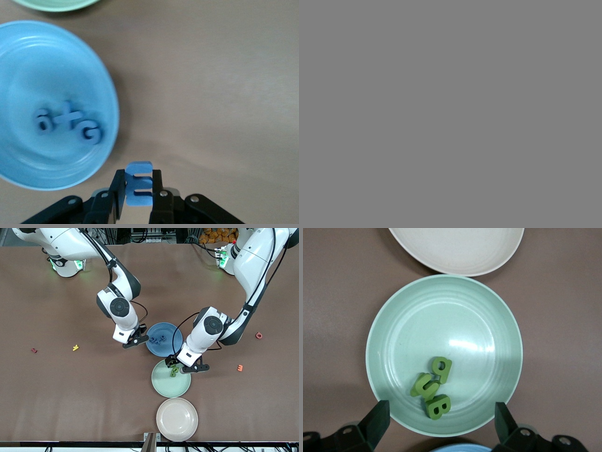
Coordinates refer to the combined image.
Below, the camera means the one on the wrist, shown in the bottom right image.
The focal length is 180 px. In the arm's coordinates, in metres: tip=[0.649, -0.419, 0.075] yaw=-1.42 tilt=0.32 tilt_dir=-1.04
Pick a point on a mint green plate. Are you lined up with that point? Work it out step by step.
Mint green plate: pixel (457, 317)
Spot straight below the gripper: (431, 394)
Offset right in the image ≈ 0.039 m
Offset up in the image ≈ 0.098 m
Image right, in the arm's axes = (cos(yaw), sin(yaw)) = (cos(-1.42), sin(-1.42)) = (0.150, -0.989)
Image up, in the arm's axes = (-sin(yaw), cos(yaw)) = (0.989, 0.150)
Move = offset right × image right + offset up × image up = 0.039 × (0.150, -0.989) + 0.098 × (0.989, 0.150) = (0.103, -0.024) m
Target = tip + move = (0.649, -0.419) + (0.103, -0.024) = (0.752, -0.443) m
Length of the move = √(0.103² + (-0.024)²) = 0.106 m
Lined up (within 0.02 m)? 0.106 ≥ 0.02, so no
